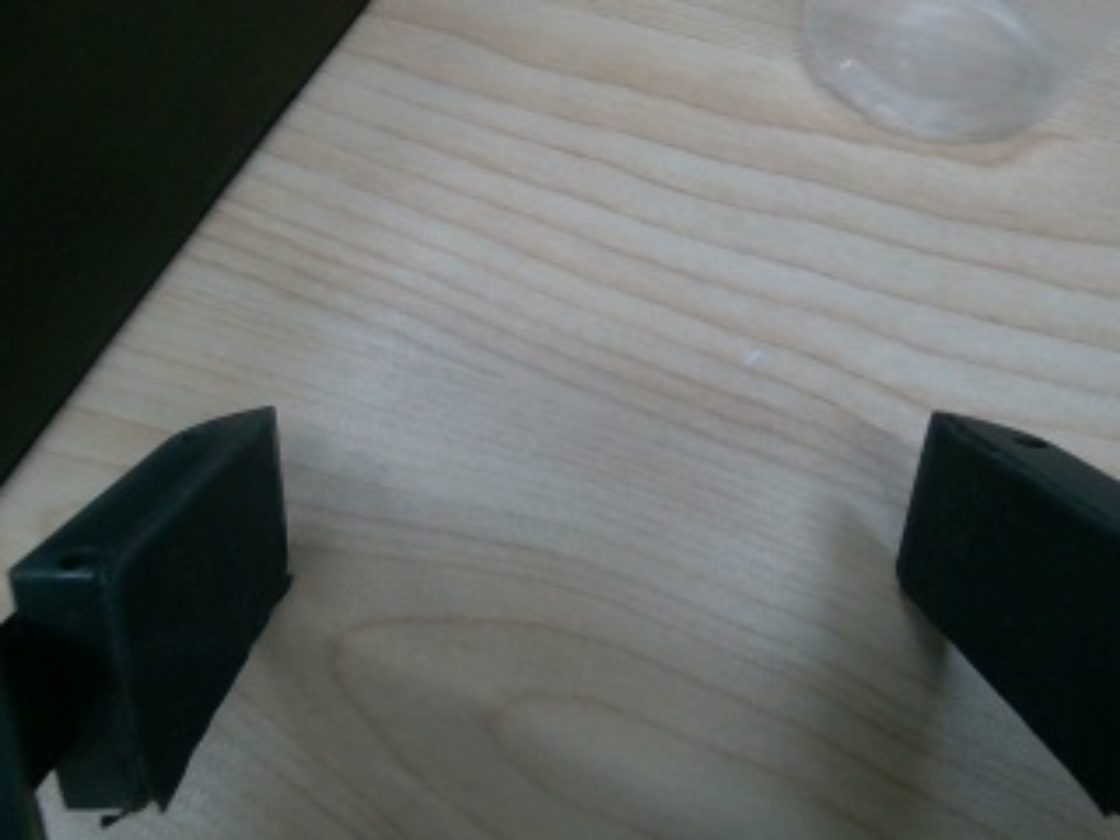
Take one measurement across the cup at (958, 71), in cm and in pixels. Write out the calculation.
Actual size: about 5.2 cm
Opposite edges: (806, 71), (1079, 71)
Apparent size = 1079 - 806 = 273 px
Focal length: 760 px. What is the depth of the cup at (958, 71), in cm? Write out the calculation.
Distance = focal length * actual size / apparent size = 760 * 5.2 / 273 = 14.5 cm
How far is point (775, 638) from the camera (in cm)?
9.6
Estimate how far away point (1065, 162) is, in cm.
13.4
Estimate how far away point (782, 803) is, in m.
0.09
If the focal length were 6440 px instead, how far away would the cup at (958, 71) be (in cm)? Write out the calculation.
Distance = focal length * actual size / apparent size = 6440 * 5.2 / 273 = 122.7 cm
